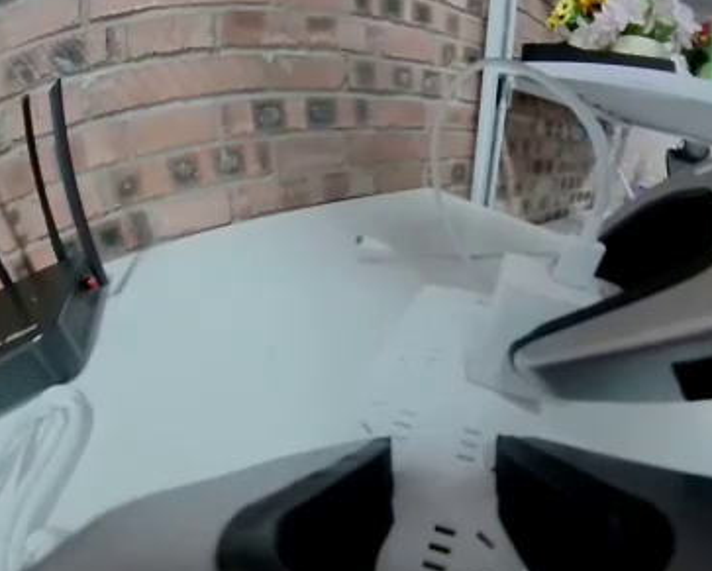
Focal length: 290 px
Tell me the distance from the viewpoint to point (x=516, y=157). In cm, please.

66.1

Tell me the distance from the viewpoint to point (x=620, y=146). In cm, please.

86.9

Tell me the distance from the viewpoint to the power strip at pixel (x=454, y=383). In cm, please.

13.8

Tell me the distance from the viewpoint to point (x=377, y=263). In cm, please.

30.5

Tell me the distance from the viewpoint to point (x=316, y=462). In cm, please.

7.9

